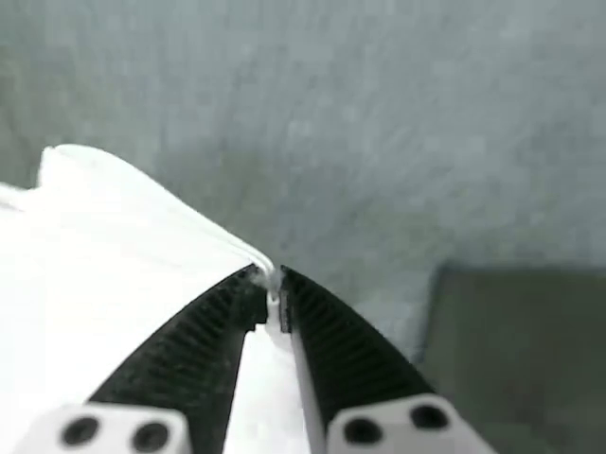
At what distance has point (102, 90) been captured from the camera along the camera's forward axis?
0.674ft

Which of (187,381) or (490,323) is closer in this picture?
(187,381)

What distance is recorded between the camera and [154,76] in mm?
207

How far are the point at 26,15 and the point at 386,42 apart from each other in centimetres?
17.0

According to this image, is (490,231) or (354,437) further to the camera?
(490,231)

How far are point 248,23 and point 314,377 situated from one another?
0.175 metres

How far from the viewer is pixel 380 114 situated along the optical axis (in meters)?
0.217

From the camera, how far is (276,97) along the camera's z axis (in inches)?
8.37

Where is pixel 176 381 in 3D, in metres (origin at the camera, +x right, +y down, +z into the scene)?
(-0.024, 0.032, 0.087)

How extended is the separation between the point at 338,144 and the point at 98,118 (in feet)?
0.384

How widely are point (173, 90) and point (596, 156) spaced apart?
0.725 feet

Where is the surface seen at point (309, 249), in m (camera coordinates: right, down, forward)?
(0.006, 0.014, 0.224)

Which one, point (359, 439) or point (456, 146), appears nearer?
point (359, 439)

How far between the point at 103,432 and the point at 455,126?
204 millimetres

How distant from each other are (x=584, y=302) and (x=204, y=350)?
210mm

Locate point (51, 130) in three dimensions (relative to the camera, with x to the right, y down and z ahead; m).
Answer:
(-0.118, -0.044, 0.206)

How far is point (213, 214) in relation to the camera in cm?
21.9

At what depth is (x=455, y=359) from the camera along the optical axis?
22.4 cm

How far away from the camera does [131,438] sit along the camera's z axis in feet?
0.233

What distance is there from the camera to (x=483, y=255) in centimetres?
23.0

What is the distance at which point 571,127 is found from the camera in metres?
0.225
